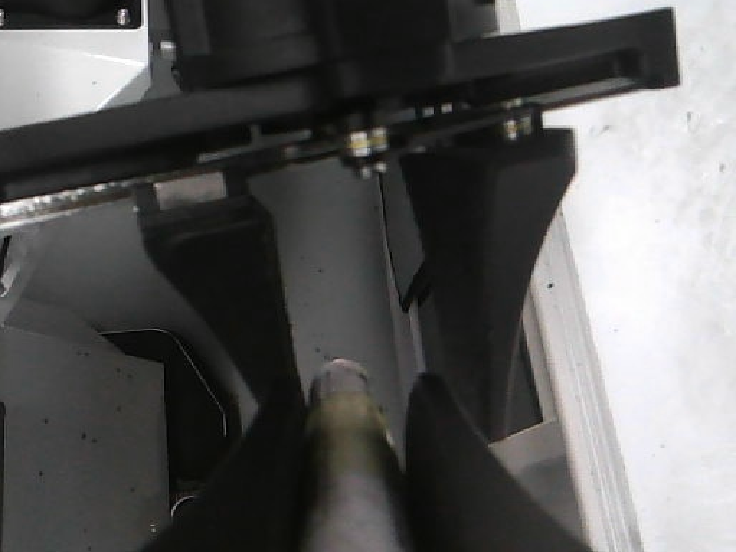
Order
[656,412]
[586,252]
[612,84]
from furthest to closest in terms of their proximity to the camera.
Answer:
1. [586,252]
2. [656,412]
3. [612,84]

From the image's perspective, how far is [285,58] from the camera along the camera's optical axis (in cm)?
11.6

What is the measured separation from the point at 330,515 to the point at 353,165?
68 mm

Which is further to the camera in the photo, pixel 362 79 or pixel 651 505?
pixel 651 505

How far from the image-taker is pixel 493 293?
15.0 cm

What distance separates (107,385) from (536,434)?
1.609 feet

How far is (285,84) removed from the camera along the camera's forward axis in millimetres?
122

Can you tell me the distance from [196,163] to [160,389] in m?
0.873

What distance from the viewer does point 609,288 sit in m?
0.284

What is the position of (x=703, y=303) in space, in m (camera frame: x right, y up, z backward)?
(0.121, -0.010, -0.261)

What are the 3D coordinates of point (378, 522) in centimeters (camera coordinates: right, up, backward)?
(0.1, -2.8, -8.4)

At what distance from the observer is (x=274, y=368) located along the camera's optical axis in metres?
0.140

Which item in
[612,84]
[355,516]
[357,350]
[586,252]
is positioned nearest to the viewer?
[355,516]

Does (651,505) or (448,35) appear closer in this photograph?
(448,35)

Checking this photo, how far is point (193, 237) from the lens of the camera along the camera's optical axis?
0.122m

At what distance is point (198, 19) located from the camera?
0.119 metres

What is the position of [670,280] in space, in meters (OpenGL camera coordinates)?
(0.113, -0.001, -0.270)

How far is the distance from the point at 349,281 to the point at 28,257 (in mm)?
707

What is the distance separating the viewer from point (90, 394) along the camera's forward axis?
68.3cm

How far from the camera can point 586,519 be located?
0.268 metres

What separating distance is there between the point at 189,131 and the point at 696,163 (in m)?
0.216

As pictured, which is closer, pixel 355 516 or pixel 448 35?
pixel 355 516
